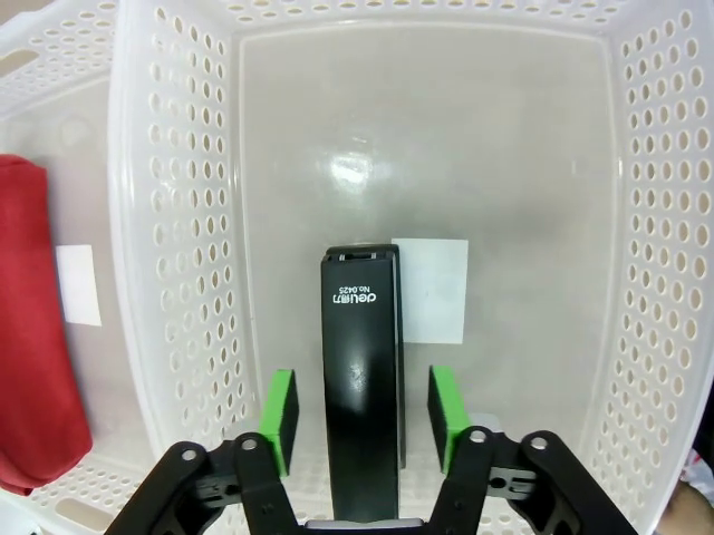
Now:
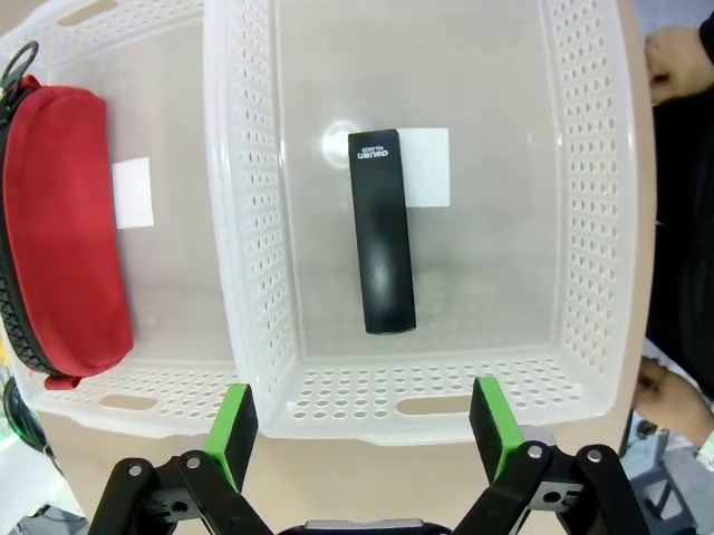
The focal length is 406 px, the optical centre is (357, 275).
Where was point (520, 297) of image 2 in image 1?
hidden
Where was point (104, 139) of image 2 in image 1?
[43, 218]
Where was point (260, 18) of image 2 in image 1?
[212, 71]
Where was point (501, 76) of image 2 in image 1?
[549, 164]
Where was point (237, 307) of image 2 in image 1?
hidden
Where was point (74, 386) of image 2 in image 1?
[27, 494]
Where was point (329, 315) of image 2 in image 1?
[303, 454]
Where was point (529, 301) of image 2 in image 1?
hidden
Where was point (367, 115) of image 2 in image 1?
[357, 215]
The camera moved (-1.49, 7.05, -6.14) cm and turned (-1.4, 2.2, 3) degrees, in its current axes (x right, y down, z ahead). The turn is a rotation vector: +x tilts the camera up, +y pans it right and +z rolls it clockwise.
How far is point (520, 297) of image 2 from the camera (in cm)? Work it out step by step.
Same point in image 1: hidden, so can't triangulate
Estimated depth ~ 26.4 cm
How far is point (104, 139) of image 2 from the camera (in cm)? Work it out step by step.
Same point in image 1: (43, 218)
Lens distortion: too large to triangulate
Estimated depth ~ 24.7 cm
